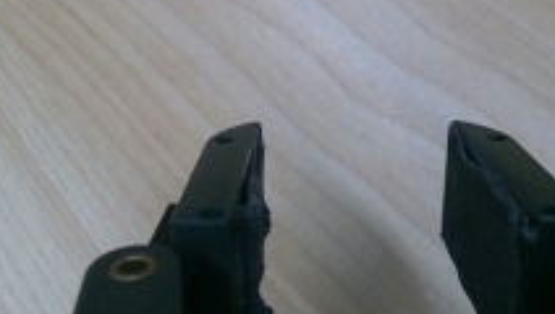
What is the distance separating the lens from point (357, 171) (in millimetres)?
134

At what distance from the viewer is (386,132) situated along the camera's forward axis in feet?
0.449

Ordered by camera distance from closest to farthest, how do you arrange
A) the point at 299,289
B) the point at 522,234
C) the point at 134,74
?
the point at 522,234
the point at 299,289
the point at 134,74

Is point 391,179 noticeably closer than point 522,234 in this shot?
No

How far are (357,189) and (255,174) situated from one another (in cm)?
4.8

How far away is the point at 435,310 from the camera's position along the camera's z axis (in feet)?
0.401

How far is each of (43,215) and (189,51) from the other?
0.176ft

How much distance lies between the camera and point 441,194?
13.1 cm

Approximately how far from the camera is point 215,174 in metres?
0.083

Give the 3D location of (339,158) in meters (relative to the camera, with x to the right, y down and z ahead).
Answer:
(0.015, 0.000, 0.136)

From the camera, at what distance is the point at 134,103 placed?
145mm

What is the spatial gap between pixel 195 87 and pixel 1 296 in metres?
0.065

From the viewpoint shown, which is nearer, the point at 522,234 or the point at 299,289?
the point at 522,234

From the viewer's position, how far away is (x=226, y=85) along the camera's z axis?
0.145 meters

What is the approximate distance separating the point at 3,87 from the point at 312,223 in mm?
87

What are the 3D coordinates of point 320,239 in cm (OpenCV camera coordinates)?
(1.0, 1.8, 12.9)

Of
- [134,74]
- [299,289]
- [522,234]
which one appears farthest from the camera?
[134,74]

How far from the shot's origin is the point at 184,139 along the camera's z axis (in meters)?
0.140

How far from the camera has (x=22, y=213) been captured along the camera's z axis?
137 millimetres

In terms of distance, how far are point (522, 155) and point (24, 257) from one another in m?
0.109

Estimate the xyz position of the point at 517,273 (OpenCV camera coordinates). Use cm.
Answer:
(3.0, 1.5, 7.0)

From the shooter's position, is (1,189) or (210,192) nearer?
(210,192)

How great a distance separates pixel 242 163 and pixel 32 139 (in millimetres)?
80
